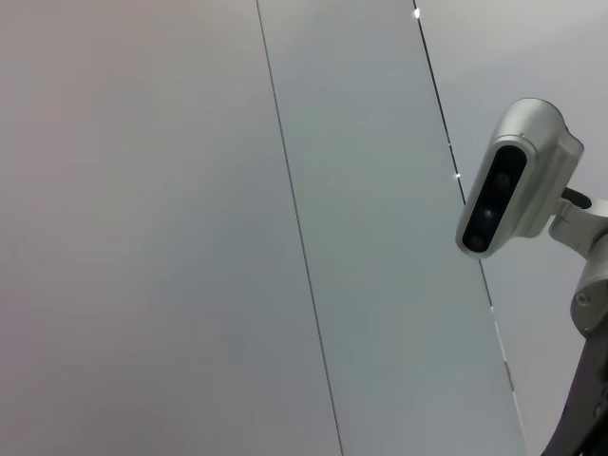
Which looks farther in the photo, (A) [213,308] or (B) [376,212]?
(B) [376,212]

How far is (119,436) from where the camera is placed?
455 mm

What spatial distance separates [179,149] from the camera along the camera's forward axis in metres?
0.572

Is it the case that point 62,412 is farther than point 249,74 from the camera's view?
No

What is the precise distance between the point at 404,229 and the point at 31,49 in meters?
0.516

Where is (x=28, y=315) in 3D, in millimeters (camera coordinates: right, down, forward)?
(-198, 63, 432)

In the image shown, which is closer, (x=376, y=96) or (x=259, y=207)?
(x=259, y=207)

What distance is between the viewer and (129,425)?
463 mm

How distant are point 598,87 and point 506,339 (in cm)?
39.5

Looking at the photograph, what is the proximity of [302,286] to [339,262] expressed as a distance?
0.077 meters

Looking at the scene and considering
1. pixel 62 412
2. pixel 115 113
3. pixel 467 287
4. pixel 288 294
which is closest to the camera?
pixel 62 412

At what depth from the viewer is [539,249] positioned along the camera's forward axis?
34.93 inches

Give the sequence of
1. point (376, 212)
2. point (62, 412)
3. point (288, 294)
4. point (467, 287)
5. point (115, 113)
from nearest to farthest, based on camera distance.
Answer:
point (62, 412) < point (115, 113) < point (288, 294) < point (376, 212) < point (467, 287)

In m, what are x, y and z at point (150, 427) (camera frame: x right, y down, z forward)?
(-0.120, 0.161, 0.474)

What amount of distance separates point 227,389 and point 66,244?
194 millimetres

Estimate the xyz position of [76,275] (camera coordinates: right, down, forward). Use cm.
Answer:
(-17.7, 3.6, 46.5)

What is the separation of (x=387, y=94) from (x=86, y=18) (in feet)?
1.514

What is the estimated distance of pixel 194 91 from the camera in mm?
607

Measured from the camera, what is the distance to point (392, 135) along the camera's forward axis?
33.39 inches

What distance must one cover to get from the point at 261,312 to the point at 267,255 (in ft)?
0.208

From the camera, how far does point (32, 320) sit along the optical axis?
43.3 cm

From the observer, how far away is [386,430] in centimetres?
67.4

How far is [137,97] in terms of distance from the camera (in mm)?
554
